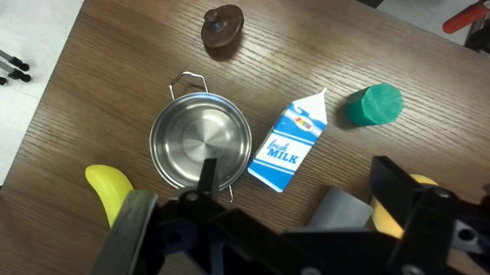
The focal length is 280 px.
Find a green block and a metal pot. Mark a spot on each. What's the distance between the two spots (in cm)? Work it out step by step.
Green block: pixel (375, 103), depth: about 26.5 cm
Metal pot: pixel (200, 129), depth: about 30.3 cm
Difference in the image plane: about 17.3 cm
Depth difference = 30.3 - 26.5 = 3.8 cm
Straight-line distance = sqrt(difference in the image plane^2 + depth difference^2) = sqrt(17.3^2 + 3.8^2) = 17.7 cm
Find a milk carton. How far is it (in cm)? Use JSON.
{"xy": [298, 127], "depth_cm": 25.4}
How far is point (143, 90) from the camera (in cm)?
31.0
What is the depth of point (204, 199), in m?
0.113
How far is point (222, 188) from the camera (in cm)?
30.9
